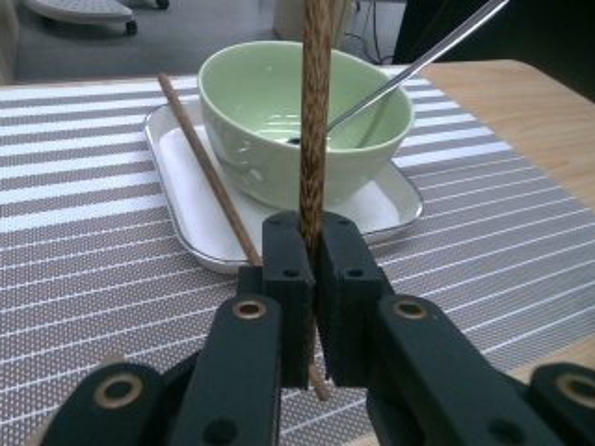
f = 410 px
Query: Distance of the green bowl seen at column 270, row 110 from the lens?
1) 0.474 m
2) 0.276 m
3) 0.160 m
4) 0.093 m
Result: 2)
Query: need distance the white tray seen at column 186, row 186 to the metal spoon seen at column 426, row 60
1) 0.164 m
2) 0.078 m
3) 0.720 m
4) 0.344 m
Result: 1)
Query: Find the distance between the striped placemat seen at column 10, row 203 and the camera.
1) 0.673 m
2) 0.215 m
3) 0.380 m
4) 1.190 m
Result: 2)
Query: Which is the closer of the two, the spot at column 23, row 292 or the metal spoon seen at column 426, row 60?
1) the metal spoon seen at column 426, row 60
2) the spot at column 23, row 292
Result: 2)
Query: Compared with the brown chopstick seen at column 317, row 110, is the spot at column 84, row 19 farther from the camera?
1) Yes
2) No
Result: 1)
